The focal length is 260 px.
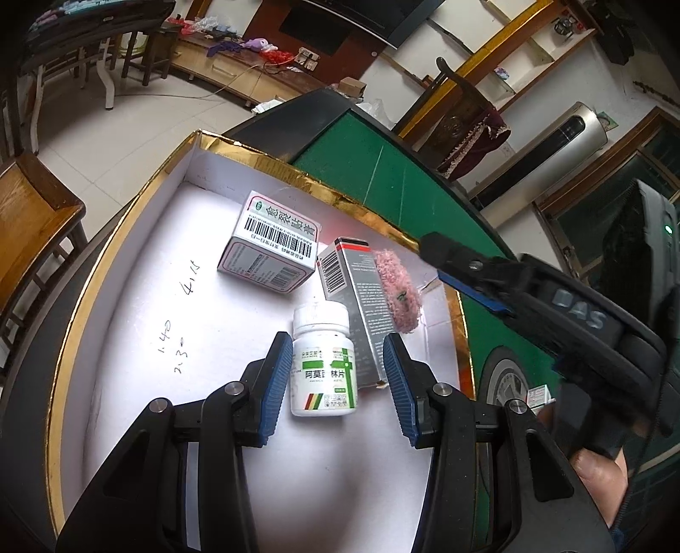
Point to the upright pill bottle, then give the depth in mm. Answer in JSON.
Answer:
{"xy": [323, 362], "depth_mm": 118}

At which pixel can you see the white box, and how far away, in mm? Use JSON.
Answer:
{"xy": [140, 306], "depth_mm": 103}

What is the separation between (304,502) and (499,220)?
2170 millimetres

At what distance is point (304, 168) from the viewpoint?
0.807ft

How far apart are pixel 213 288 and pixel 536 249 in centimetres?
203.6

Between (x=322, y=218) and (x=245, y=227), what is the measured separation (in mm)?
70

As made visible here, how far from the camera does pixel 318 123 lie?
0.302m

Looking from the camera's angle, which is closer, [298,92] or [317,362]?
[317,362]

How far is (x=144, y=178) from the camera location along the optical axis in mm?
890

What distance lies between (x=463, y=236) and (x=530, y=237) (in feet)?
5.670

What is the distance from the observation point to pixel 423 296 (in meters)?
0.242

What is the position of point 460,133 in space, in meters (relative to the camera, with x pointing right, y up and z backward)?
(0.512, 0.599, -0.877)

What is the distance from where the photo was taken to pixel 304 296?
16.6 cm

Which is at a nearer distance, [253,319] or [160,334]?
[160,334]

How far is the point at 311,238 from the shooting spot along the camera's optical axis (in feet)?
0.466

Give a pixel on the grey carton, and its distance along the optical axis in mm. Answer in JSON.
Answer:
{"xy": [355, 311], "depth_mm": 153}

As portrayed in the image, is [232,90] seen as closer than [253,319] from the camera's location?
No

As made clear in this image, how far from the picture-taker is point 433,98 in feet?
4.655

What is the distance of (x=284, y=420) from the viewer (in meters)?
0.123

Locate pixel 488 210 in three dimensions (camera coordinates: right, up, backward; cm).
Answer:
(116.9, 52.0, -171.8)
